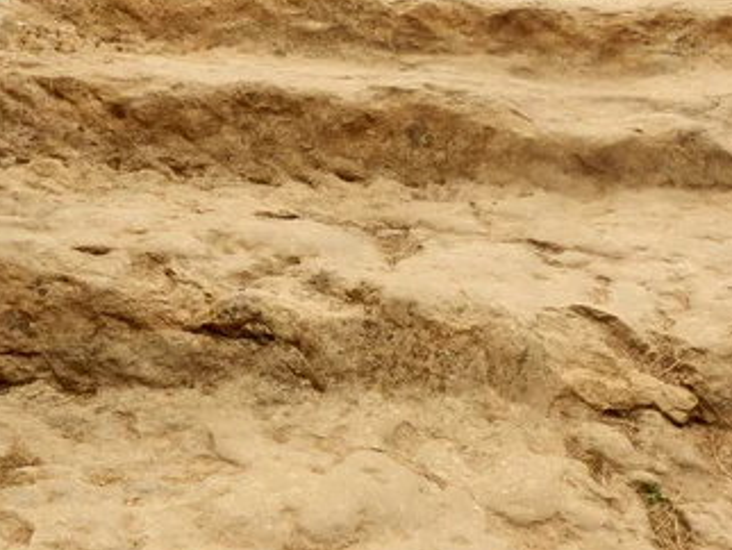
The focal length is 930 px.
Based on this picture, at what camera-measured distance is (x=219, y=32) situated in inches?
120

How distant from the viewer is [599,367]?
2030 mm

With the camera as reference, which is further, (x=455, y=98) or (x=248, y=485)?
(x=455, y=98)

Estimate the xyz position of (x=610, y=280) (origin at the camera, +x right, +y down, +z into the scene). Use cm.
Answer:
(57, 2, 229)

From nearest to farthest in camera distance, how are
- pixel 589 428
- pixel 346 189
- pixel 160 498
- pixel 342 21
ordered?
pixel 160 498 < pixel 589 428 < pixel 346 189 < pixel 342 21

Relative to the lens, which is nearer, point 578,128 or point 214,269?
point 214,269

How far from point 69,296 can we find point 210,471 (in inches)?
19.0

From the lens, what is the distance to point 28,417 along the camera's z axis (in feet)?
5.56

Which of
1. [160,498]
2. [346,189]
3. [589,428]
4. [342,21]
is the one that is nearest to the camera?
[160,498]

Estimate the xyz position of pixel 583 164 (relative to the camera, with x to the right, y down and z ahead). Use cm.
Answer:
(61, -31, 278)

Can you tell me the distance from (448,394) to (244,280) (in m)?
0.50

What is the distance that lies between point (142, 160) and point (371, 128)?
65 centimetres

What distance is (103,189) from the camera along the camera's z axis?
2295 millimetres

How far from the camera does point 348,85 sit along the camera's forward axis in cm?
271

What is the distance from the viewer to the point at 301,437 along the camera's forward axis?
1764 mm

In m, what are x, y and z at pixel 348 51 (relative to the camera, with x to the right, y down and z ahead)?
(-0.06, -0.73, 3.17)

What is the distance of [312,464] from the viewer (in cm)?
168

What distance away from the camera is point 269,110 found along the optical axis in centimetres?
257

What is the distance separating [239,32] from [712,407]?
6.11 ft

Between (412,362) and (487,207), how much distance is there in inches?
30.1

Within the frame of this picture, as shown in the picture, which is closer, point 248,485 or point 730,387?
point 248,485

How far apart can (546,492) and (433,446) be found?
0.74ft

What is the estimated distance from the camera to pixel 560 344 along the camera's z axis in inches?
80.4
